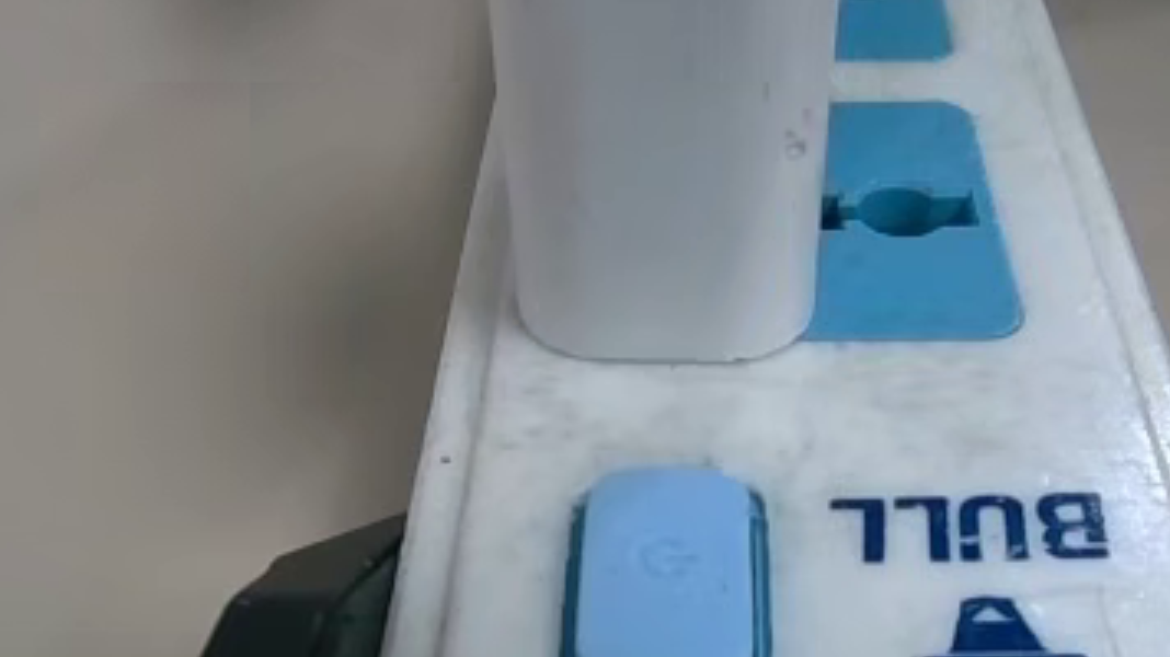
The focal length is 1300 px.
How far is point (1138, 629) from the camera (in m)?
0.08
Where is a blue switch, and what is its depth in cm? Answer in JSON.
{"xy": [665, 566], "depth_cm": 8.0}
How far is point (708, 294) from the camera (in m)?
0.09
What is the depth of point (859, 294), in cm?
10.2
